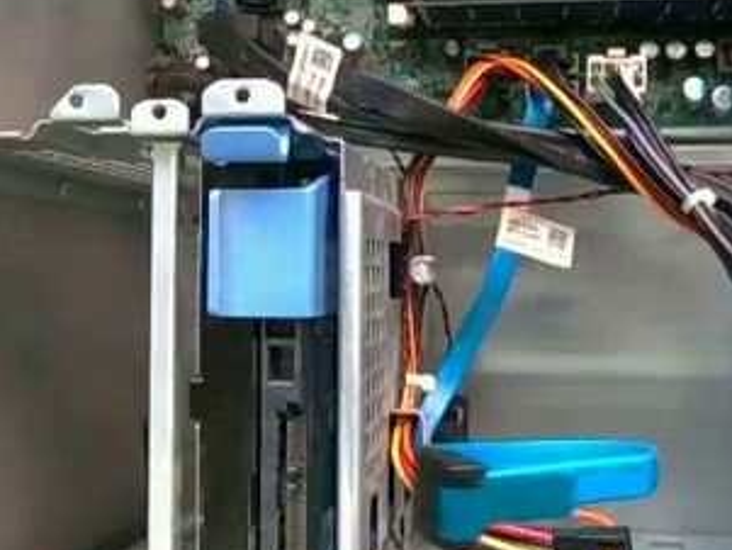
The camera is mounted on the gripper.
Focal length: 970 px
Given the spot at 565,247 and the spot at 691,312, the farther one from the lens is the spot at 691,312.
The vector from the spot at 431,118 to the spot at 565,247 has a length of 2.3 inches.
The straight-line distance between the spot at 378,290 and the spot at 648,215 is 5.6 inches.
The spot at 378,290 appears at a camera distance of 9.4 inches.
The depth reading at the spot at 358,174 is 8.7 inches.
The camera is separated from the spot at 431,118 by 10.5 inches.
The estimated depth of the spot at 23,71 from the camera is 10.3 inches.
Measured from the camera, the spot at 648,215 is 13.3 inches away.
